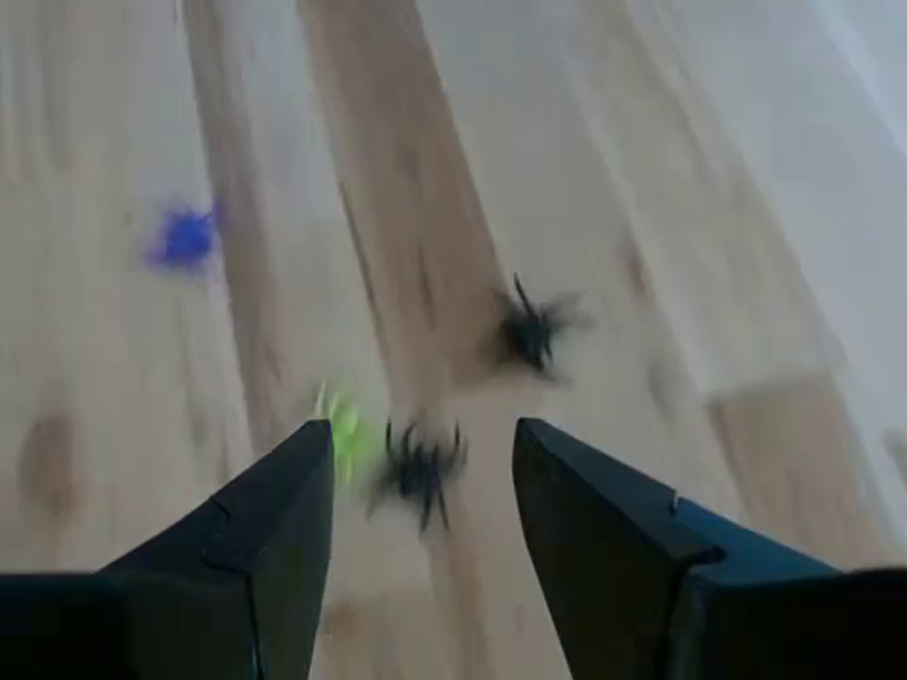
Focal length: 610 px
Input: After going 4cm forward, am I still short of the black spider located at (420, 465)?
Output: Yes.
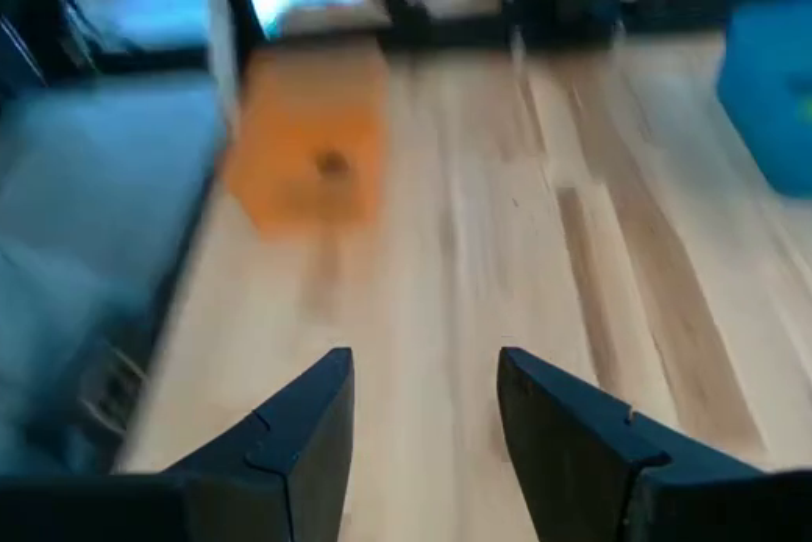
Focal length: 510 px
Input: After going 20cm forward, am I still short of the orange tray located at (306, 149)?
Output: Yes.
